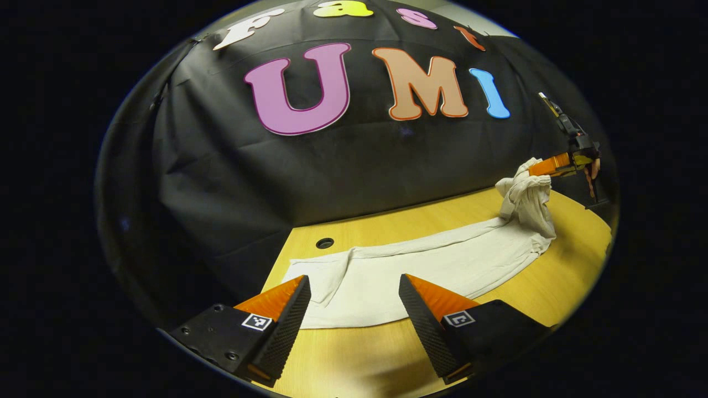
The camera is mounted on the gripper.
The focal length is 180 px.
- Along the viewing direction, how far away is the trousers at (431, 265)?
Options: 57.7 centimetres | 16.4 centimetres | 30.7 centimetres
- 30.7 centimetres
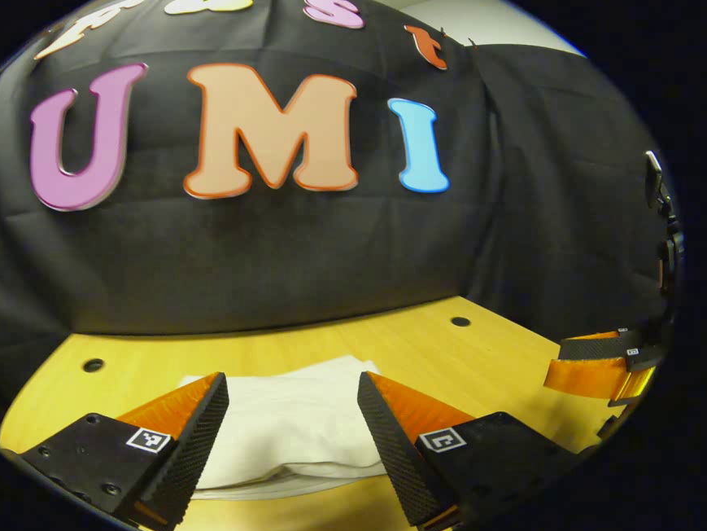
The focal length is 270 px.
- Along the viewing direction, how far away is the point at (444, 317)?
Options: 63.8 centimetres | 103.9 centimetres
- 63.8 centimetres
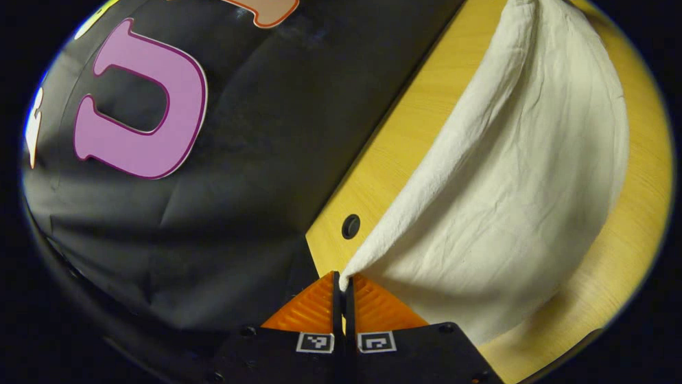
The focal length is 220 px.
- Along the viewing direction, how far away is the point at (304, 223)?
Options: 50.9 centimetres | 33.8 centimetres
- 50.9 centimetres
